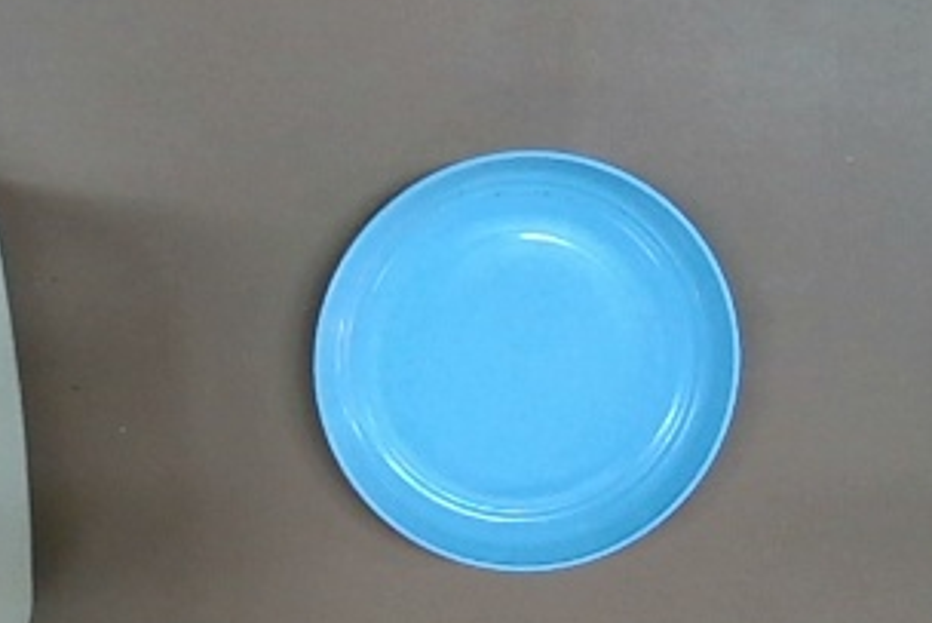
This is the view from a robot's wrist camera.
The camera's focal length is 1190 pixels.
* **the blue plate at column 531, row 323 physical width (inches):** 8
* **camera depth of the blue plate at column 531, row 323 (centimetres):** 57
